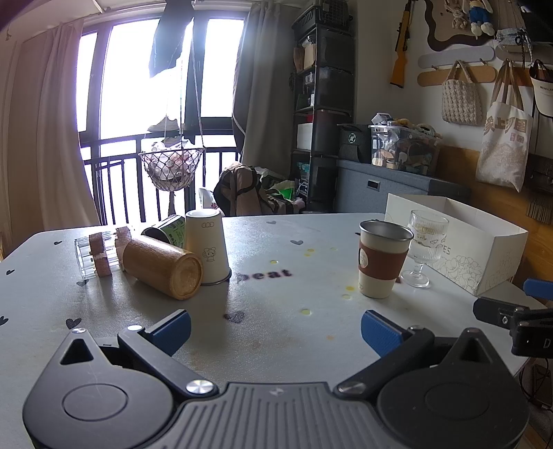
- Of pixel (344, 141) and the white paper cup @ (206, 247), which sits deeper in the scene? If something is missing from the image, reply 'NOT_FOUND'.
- Pixel (344, 141).
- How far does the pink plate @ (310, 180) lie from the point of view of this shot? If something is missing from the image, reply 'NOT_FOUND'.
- NOT_FOUND
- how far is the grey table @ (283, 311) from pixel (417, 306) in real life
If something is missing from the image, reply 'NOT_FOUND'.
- Approx. 20.8 cm.
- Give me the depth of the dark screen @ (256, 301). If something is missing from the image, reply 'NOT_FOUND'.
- NOT_FOUND
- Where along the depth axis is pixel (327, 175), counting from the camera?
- Approx. 154.2 cm.
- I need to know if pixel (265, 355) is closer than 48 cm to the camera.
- Yes.
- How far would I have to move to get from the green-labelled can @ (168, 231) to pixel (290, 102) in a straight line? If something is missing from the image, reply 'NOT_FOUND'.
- Approx. 181.8 cm.
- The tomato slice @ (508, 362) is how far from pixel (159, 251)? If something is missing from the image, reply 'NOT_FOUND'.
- NOT_FOUND
